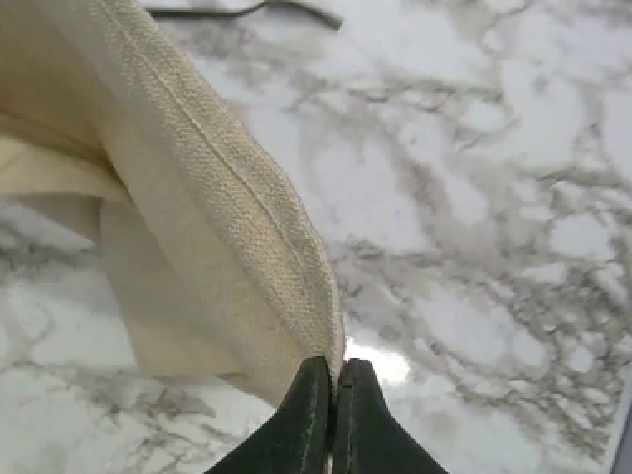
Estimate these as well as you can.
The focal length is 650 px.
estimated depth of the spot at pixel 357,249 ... 489 mm
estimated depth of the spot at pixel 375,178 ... 502 mm
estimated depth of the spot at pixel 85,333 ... 453 mm
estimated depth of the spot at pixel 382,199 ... 499 mm
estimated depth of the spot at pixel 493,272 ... 499 mm
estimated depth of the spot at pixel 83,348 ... 451 mm
